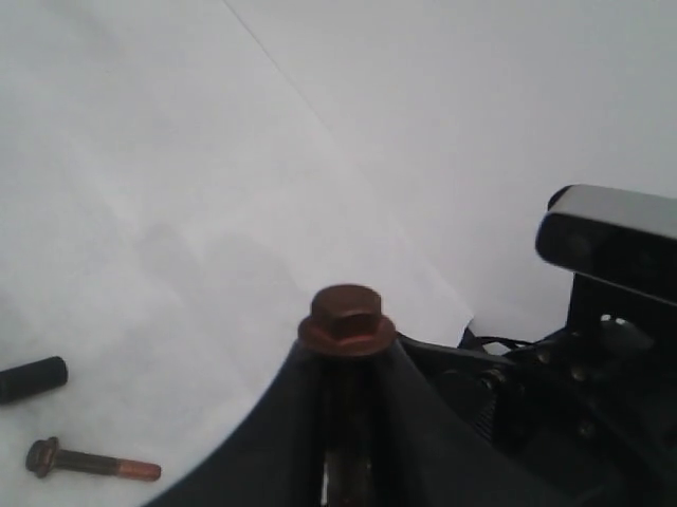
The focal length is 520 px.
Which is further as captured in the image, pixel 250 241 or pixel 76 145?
pixel 250 241

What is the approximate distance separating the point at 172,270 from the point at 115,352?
0.082 metres

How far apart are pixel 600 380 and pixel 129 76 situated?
464mm

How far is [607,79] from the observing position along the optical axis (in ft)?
1.664

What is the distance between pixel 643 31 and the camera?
478mm

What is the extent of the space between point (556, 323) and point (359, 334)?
0.594 m

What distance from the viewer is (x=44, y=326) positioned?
31.6cm

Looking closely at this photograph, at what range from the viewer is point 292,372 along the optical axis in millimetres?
97

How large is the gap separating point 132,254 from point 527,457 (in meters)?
0.308

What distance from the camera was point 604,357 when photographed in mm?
177

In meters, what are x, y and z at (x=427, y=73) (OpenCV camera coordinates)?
(0.100, -0.178, 0.590)

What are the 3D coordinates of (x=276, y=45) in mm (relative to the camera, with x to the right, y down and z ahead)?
(-80, -237, 670)

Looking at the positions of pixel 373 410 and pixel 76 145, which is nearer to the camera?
pixel 373 410

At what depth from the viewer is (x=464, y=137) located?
1.954ft

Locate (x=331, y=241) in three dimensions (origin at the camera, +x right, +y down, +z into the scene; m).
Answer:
(-0.008, 0.011, 0.572)

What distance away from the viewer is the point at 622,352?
0.179 m

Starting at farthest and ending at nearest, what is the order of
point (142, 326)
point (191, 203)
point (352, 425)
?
point (191, 203)
point (142, 326)
point (352, 425)

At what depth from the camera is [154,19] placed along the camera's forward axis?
0.563 m

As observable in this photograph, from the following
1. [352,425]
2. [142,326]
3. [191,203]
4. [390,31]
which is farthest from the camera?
[390,31]

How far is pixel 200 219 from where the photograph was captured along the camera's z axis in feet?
1.486

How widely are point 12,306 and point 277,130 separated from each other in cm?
36.7

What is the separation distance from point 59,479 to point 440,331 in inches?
17.30

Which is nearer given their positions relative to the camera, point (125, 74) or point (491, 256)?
point (125, 74)
